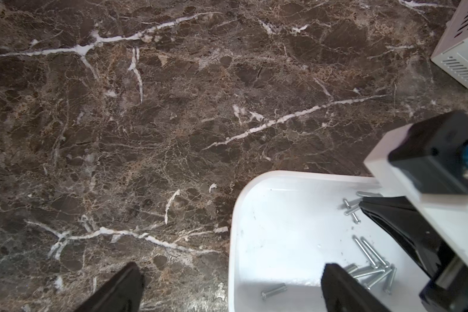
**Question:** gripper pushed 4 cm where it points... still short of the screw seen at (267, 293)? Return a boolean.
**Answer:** True

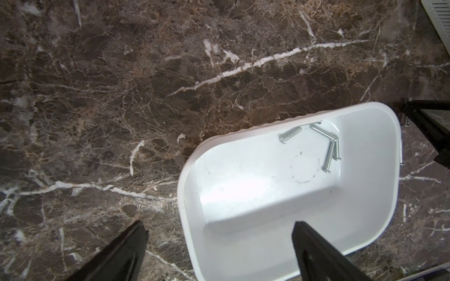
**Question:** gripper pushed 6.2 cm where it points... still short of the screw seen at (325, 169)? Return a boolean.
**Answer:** True

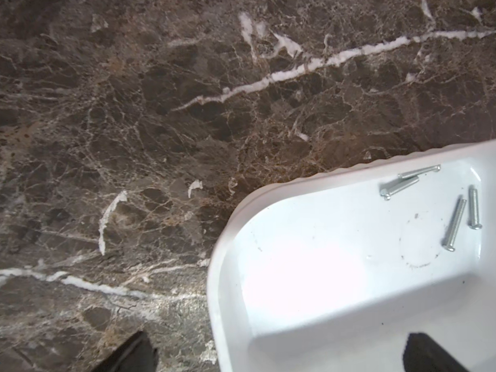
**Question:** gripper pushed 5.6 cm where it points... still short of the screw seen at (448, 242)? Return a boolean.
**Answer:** True

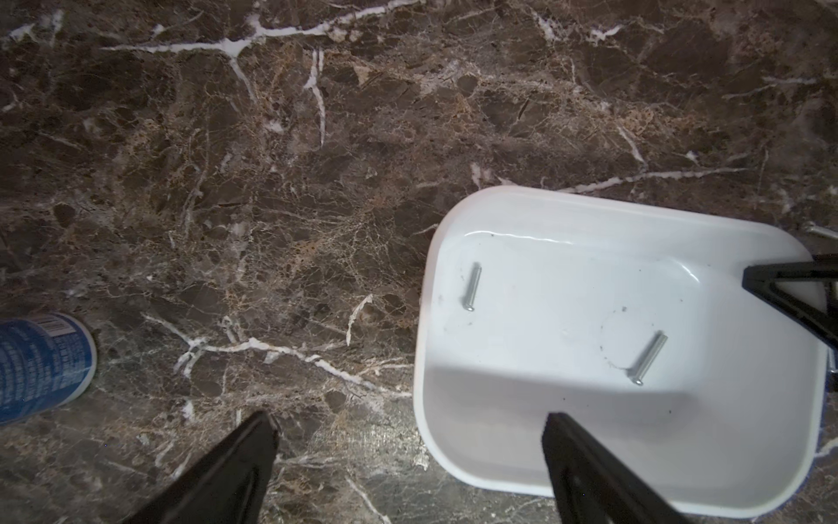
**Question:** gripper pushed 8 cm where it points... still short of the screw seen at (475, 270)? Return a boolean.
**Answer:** True

